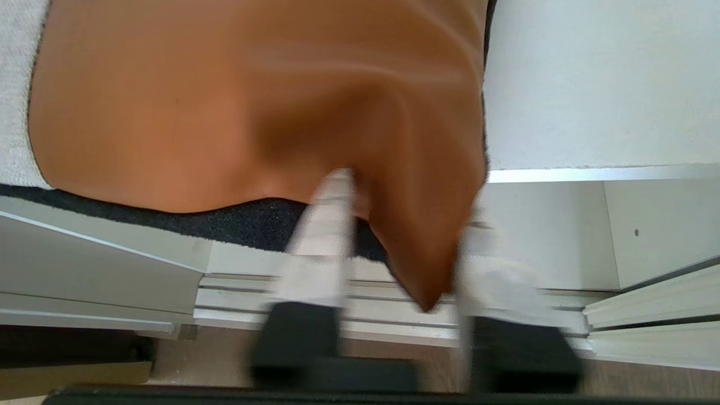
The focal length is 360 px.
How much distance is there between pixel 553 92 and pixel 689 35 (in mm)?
81

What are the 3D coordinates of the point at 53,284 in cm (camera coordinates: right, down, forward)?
(-38.5, 10.0, 44.8)

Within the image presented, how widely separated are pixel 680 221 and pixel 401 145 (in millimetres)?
448

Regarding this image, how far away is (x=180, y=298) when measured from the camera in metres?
0.68

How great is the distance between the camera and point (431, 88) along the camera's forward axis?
4.71 inches

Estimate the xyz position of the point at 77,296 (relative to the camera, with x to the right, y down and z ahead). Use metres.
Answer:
(-0.383, 0.125, 0.485)

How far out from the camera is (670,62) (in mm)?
208

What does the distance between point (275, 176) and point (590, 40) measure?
215 mm

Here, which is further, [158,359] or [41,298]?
[158,359]

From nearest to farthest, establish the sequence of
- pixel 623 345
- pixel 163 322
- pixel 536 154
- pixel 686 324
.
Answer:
pixel 536 154 → pixel 686 324 → pixel 623 345 → pixel 163 322

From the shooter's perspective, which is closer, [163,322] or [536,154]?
[536,154]

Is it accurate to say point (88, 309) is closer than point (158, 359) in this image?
Yes

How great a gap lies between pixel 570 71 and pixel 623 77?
0.094ft

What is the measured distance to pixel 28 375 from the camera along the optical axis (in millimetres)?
542

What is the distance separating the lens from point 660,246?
0.45 meters

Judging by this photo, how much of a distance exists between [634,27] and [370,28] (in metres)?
0.19

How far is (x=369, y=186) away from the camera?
12.4 cm

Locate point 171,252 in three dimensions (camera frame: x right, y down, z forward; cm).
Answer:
(-33.3, 8.4, 63.2)

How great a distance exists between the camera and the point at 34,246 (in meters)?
0.42

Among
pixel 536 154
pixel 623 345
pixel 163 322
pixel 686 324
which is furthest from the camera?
pixel 163 322

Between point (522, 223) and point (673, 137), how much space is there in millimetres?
472

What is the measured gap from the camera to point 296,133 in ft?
0.43

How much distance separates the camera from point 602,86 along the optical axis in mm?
214
